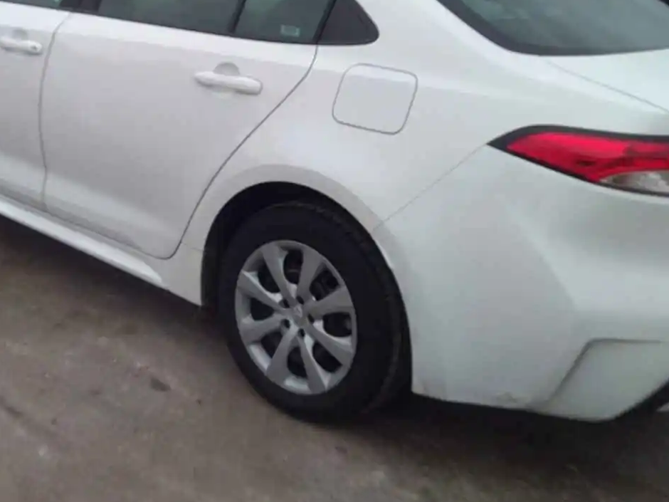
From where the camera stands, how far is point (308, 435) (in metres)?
3.38

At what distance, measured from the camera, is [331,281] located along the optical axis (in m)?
3.25

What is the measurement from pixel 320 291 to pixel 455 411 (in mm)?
719

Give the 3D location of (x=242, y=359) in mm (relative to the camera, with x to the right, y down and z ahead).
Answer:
(-305, 355, 3524)

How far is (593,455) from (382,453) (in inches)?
27.2

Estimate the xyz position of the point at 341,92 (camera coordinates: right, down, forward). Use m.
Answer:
(0.02, -0.47, 3.14)

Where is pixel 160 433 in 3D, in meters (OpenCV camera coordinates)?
(-0.54, 0.56, 3.30)

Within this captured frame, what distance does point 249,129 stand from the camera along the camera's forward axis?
3.30 metres

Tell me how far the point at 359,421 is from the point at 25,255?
1831mm

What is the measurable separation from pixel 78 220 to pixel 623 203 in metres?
2.01

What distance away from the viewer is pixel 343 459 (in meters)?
3.27

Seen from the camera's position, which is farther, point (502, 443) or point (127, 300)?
point (127, 300)

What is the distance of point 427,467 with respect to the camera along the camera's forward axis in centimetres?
330

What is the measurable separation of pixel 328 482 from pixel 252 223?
823 millimetres

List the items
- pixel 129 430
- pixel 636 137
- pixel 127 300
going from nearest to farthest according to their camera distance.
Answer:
pixel 636 137 → pixel 129 430 → pixel 127 300

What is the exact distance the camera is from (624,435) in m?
3.64

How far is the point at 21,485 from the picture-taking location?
295 centimetres

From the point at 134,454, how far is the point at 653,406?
1480 millimetres

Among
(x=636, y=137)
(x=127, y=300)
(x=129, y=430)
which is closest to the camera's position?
(x=636, y=137)

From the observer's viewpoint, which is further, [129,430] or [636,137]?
[129,430]

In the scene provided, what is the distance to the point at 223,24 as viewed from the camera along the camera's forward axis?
11.4ft

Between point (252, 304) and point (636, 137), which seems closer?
point (636, 137)

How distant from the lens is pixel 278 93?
10.6 ft
